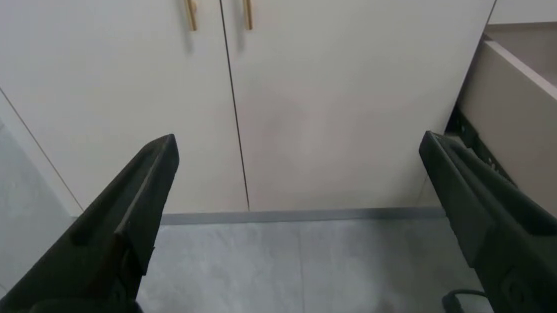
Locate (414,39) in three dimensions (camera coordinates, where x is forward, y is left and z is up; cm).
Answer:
(51.4, -21.8, 18.7)

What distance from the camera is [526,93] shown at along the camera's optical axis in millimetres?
457

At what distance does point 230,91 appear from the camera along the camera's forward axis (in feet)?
1.861

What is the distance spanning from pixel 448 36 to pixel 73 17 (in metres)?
0.576

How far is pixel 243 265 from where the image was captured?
0.831 m

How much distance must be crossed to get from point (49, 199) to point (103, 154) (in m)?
0.190

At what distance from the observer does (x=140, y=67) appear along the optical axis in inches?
20.83

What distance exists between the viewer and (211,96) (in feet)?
1.882

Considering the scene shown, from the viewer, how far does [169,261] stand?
840 millimetres

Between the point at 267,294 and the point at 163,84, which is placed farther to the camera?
the point at 267,294

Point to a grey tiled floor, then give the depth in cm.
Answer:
[288, 265], 82.8 cm

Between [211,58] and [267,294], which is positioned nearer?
[211,58]

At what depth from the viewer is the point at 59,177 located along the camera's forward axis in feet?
2.277

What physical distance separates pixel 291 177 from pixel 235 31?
0.347m

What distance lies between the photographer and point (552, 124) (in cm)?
41.8

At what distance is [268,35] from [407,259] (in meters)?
0.662

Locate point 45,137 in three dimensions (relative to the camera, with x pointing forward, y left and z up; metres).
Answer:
(0.619, 0.455, 0.037)

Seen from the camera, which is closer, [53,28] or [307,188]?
[53,28]
